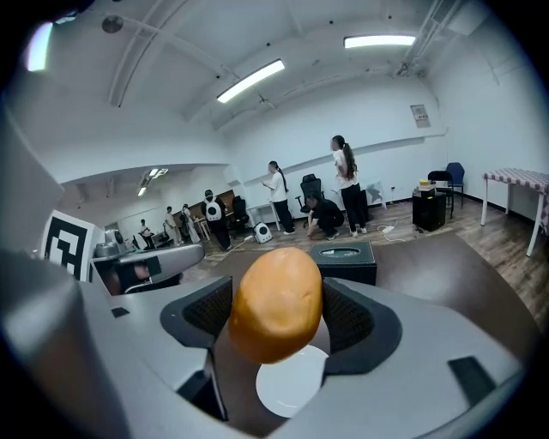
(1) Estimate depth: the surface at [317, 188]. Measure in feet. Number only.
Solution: 10.3
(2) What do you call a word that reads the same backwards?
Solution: A palindrome
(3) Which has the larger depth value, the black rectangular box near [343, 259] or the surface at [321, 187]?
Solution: surface at [321, 187]
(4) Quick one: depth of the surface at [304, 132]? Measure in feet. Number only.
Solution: 9.7
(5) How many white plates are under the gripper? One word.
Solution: One
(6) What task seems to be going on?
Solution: Gripping a rounded object above a table
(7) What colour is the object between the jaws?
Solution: It is orange.
